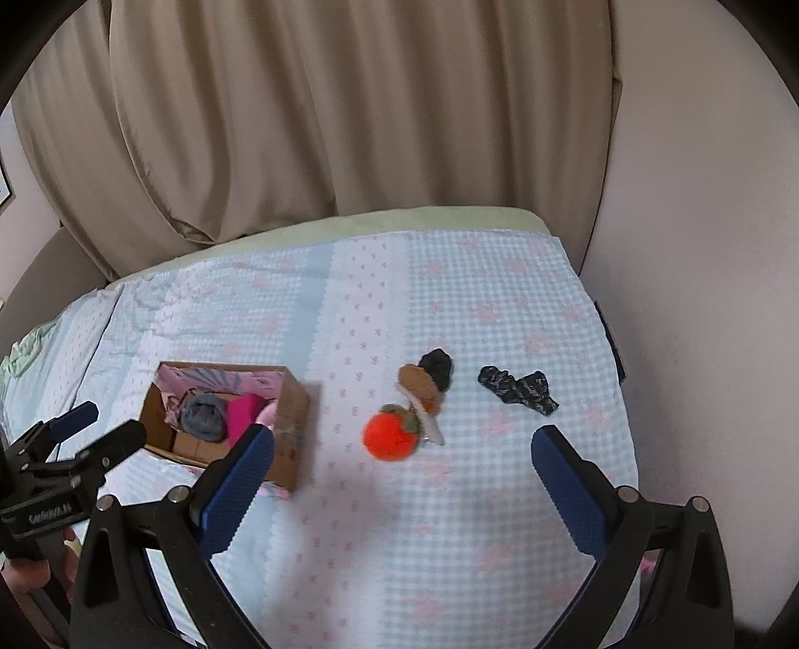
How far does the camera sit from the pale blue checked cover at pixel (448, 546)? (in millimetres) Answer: 337 mm
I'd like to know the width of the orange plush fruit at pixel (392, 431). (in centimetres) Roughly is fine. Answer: 8 cm
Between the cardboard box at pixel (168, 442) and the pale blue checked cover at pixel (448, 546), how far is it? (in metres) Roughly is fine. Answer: 0.54 m
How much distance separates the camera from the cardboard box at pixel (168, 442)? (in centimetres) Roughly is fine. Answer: 45 cm
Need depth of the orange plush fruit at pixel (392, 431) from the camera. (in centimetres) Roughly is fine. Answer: 40 cm
